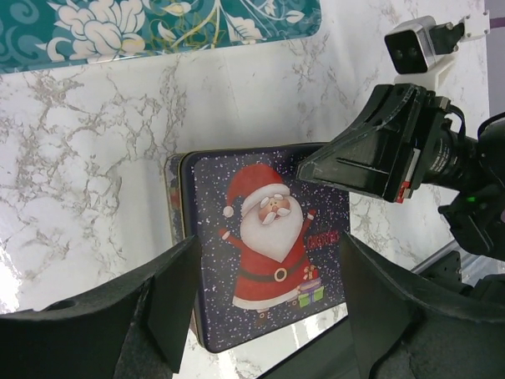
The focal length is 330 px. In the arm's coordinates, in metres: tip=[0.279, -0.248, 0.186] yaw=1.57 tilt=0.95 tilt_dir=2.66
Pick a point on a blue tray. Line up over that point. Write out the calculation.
Blue tray: at (48, 33)
Going straight down, the gripper lands at: (184, 216)
Gap right in the image ≈ -0.083 m
Gap up in the image ≈ 0.135 m
Image right, in the arm's axes = (cos(yaw), sin(yaw)) = (cos(1.57), sin(1.57)) = (0.001, 1.000)
Image up, in the arm's axes = (-sin(yaw), cos(yaw)) = (-1.000, 0.001)
Move = gap right · image right + gap up · image up = -0.083 · (0.001, 1.000) + 0.135 · (-1.000, 0.001) = (-0.135, -0.083) m
New position = tip + move = (0.279, -0.248) + (-0.135, -0.083) = (0.144, -0.331) m
Length of the move = √((-0.135)² + (-0.083)²) = 0.158 m
Lined up before moving (within 0.02 m)? 0.158 ≥ 0.02, so no
